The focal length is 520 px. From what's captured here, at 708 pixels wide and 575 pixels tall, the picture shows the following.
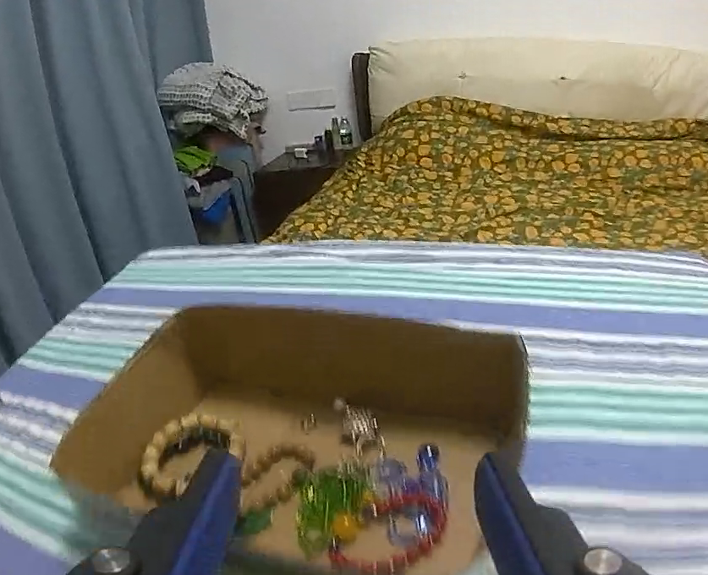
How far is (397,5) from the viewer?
2.099 m

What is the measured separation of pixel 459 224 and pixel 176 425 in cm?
127.6

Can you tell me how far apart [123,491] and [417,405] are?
25.0cm

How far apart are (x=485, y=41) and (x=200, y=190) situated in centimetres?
140.3

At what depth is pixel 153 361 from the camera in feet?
1.348

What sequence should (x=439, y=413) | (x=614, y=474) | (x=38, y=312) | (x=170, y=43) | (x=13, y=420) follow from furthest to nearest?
(x=170, y=43) → (x=38, y=312) → (x=13, y=420) → (x=439, y=413) → (x=614, y=474)

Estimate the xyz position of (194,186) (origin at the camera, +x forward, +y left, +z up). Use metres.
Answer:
(2.110, 0.671, 0.433)

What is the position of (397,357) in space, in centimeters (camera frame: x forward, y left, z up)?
(40.1, -3.4, -5.4)

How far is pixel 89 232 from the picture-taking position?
5.544ft

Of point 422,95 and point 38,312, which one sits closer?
point 38,312

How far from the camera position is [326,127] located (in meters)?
2.559

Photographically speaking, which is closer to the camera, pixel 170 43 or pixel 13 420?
pixel 13 420

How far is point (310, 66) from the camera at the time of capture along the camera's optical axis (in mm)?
2389

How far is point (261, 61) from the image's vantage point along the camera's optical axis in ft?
8.017

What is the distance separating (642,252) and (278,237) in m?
1.221

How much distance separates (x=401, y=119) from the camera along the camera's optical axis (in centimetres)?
215.7

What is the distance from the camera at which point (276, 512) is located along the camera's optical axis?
34.8 centimetres

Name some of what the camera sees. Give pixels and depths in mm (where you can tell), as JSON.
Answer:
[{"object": "red bead bracelet", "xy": [397, 533]}, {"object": "striped cloth", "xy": [635, 397], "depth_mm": 398}, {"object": "open cardboard box", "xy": [280, 335], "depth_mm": 432}, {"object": "tan-and-black bead bracelet", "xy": [184, 445]}]
